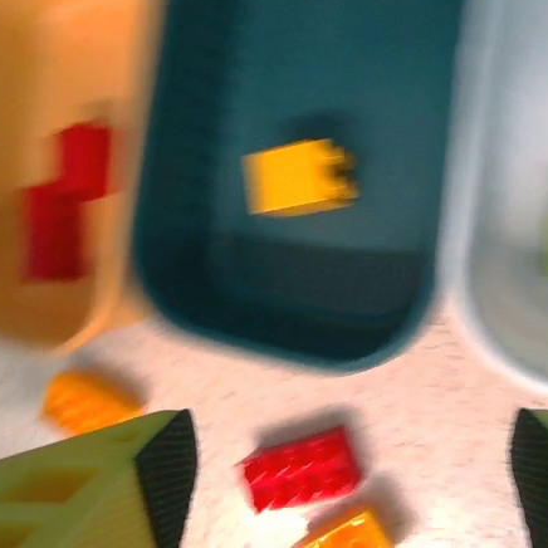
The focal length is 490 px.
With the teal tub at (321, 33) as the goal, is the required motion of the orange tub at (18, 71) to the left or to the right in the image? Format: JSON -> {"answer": "right"}
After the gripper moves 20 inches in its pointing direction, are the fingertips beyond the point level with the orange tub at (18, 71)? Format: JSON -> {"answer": true}
